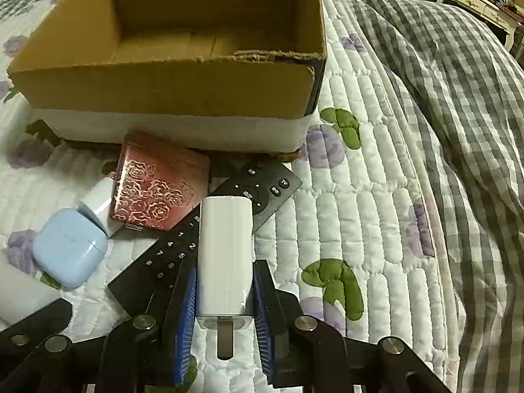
- check: width of the white adapter located at (225,257) < 0.009 meters?
- no
